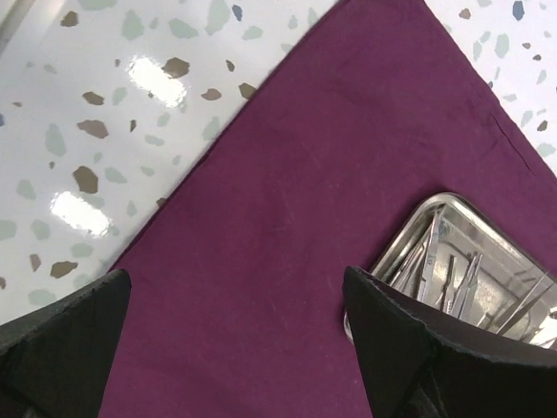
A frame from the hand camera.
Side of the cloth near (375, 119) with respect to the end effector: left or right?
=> right
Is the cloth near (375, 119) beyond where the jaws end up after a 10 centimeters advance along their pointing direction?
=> Yep.
